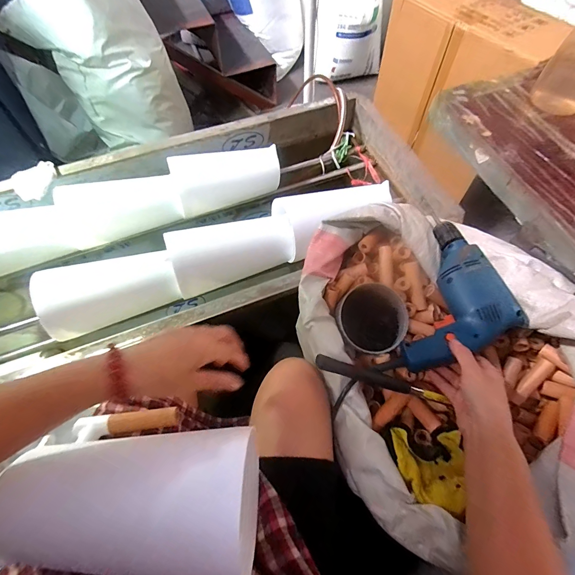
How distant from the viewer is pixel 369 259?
587mm

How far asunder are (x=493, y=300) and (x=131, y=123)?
116.9 centimetres

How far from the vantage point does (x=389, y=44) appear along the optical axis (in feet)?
3.23

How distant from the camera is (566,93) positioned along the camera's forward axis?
0.57 meters

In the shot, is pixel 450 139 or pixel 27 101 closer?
pixel 450 139

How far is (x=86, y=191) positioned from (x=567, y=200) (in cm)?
84.3

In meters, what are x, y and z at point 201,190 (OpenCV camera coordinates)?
(-0.183, -0.207, 0.705)

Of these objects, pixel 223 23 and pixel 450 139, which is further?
pixel 223 23

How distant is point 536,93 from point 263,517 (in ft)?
2.66

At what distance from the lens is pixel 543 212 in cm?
50.7

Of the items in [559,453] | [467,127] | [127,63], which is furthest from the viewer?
[127,63]

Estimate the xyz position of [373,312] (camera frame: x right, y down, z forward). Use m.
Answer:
(0.141, 0.041, 0.543)

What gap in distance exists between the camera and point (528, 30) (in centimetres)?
76.8

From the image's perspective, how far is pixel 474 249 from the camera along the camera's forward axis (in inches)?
20.52

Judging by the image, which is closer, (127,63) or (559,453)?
(559,453)

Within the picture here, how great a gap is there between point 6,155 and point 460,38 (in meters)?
1.27

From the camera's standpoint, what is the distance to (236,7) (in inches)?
60.42

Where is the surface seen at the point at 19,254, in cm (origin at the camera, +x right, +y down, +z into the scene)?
(-50.5, -6.3, 62.3)

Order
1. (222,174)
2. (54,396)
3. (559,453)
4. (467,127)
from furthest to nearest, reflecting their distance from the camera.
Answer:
(222,174) > (467,127) > (559,453) > (54,396)

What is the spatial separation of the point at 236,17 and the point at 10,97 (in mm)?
1074

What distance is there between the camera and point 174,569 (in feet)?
0.93

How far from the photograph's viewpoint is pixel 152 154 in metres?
0.75

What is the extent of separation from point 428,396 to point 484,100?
0.55 m
